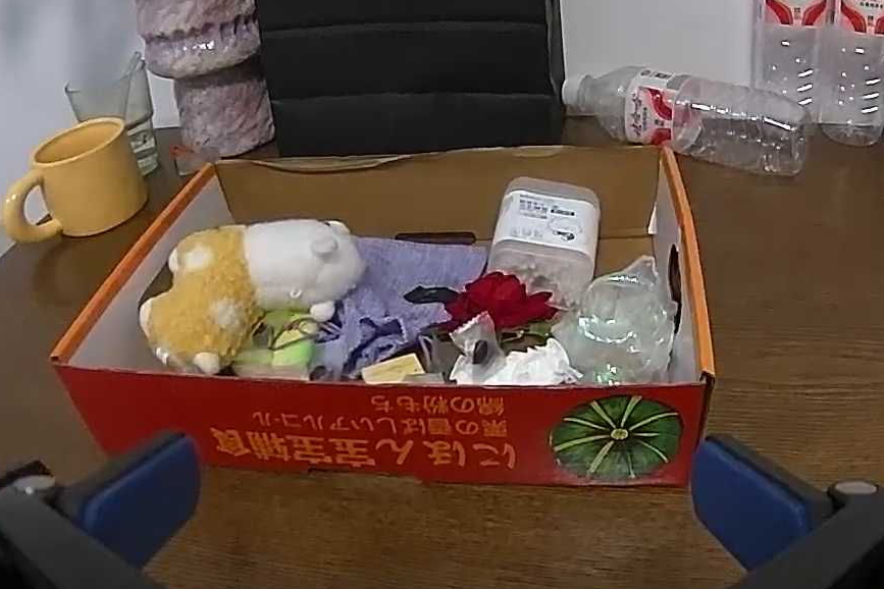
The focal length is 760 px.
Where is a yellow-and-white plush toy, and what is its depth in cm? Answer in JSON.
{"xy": [228, 272], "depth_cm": 43.1}
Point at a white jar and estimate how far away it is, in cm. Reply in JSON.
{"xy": [546, 235], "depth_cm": 45.5}
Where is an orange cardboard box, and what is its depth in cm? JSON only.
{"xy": [437, 433], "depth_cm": 33.8}
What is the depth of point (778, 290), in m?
0.459
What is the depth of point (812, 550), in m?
0.072
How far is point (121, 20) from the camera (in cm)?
79.8
